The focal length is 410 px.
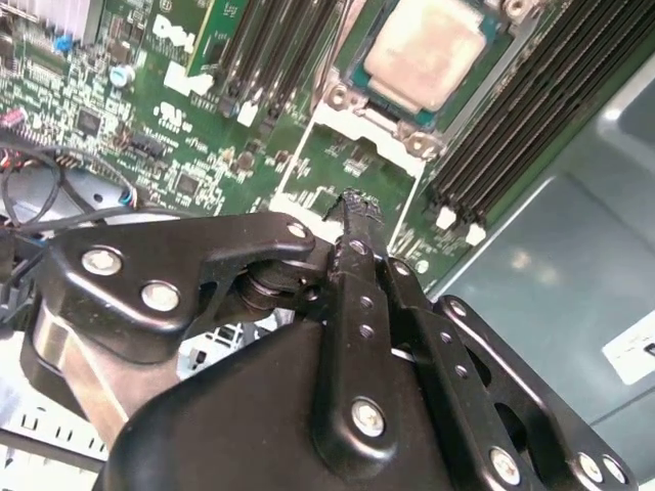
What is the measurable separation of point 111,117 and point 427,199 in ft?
0.570

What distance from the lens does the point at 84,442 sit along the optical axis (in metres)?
0.233

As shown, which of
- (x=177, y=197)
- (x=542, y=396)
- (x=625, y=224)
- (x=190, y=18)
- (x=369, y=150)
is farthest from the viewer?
(x=177, y=197)

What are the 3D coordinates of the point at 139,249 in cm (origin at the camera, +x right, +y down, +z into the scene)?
(-3.5, 0.1, 7.6)

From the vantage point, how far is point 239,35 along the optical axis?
18.1 cm

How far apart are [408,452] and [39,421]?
0.242 metres

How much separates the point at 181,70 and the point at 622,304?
0.698ft

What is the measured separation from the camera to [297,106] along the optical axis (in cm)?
20.3

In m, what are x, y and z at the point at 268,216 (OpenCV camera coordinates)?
(-0.016, -0.008, 0.114)

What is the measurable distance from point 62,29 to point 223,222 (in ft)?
0.500

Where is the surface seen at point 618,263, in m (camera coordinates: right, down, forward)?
(0.113, 0.008, 0.154)

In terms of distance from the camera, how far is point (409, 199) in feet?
0.749

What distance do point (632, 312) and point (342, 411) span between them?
0.133m

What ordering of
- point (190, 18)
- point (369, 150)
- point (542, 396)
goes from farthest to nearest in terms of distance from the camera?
point (369, 150) > point (190, 18) > point (542, 396)

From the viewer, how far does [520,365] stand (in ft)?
0.342

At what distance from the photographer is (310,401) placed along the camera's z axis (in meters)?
0.067

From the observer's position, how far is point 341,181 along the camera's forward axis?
22.4 centimetres

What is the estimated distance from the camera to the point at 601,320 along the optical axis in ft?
0.493

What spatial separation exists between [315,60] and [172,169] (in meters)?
0.098

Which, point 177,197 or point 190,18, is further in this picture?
point 177,197

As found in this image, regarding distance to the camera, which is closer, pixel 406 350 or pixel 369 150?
pixel 406 350

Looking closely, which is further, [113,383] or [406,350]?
[406,350]

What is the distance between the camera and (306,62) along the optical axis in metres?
0.190
